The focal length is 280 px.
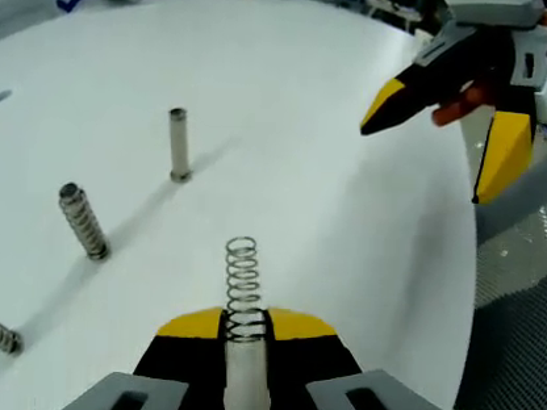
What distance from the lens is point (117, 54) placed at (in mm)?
354

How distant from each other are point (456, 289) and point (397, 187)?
0.370 ft

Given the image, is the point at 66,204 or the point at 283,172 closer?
the point at 66,204

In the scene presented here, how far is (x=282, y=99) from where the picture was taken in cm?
31.9

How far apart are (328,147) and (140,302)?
0.21 metres

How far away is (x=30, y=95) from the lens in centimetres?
24.6

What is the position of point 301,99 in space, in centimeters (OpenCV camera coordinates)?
(3.7, -13.1, 33.0)

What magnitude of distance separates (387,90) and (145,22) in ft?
1.99

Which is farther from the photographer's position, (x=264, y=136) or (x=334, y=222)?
(x=264, y=136)

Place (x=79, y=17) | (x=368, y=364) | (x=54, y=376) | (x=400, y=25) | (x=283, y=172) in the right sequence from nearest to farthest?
(x=54, y=376)
(x=368, y=364)
(x=283, y=172)
(x=79, y=17)
(x=400, y=25)

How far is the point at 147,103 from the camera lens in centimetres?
26.7

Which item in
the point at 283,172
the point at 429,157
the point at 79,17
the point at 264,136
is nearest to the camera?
the point at 283,172

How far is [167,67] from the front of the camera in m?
0.34

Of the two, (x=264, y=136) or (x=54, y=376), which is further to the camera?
(x=264, y=136)

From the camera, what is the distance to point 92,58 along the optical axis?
33.7 cm

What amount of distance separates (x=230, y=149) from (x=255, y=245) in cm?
10.1

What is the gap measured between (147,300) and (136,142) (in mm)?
147

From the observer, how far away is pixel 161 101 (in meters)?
0.27

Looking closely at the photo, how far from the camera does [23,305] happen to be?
4.33 inches

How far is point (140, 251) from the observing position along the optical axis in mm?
159

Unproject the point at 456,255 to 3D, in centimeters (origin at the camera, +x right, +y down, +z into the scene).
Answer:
(16.3, 4.8, 20.6)

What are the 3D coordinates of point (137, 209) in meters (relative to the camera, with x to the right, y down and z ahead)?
(-0.094, 0.005, 0.178)

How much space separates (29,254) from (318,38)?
0.68 meters
